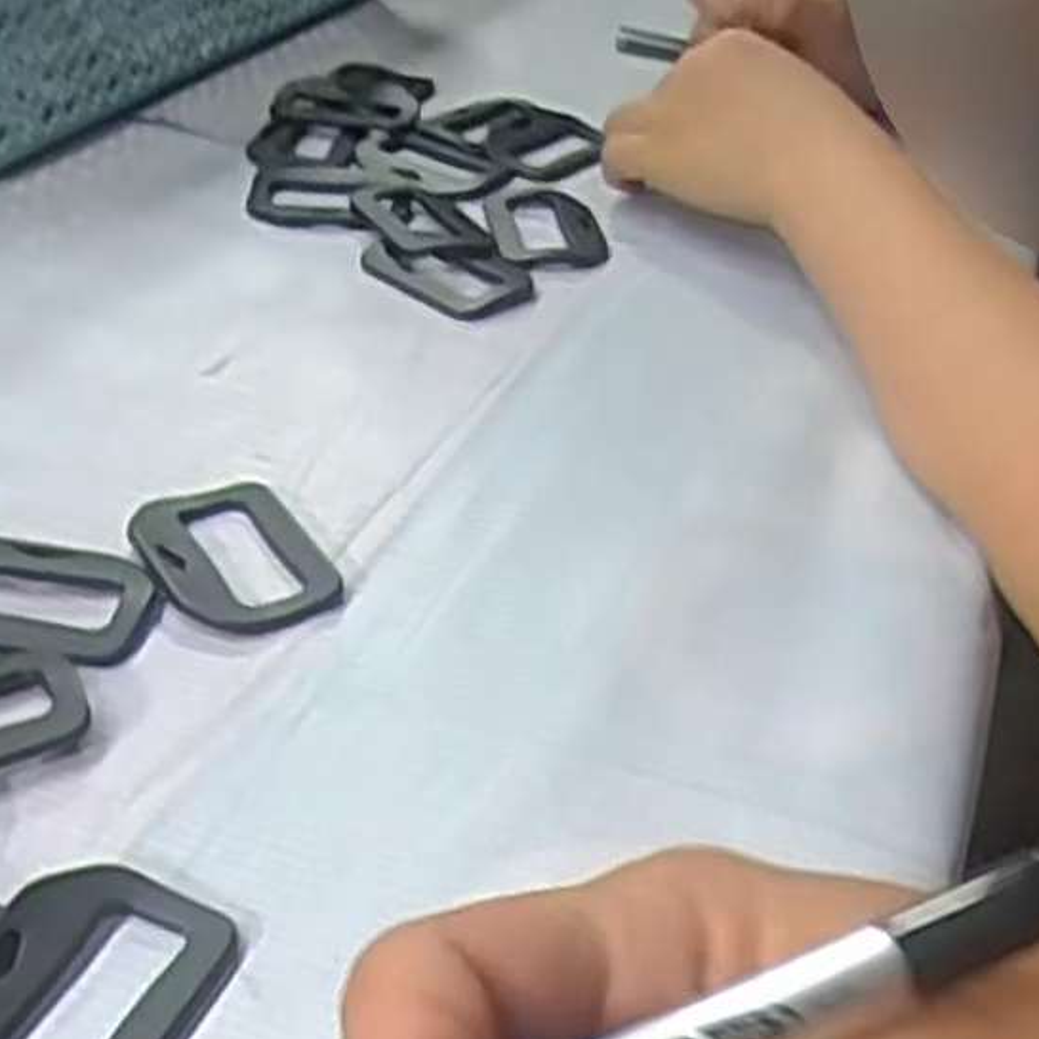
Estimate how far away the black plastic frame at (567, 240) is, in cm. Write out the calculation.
Opposite edges: (488, 229), (601, 227)
Actual size ≈ 4.3 cm
Apparent size = √((601 − 488)² + (229 − 227)²) = 113 px
Focal length ≈ 1430 px
Distance = focal length × actual size / apparent size = 1430 × 4.3 / 113 = 54.4 cm
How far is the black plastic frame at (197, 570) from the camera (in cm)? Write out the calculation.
Opposite edges: (141, 561), (331, 561)
Actual size ≈ 5.0 cm
Apparent size = 331 − 141 = 190 px
Distance = focal length × actual size / apparent size = 1430 × 5.0 / 190 = 37.6 cm
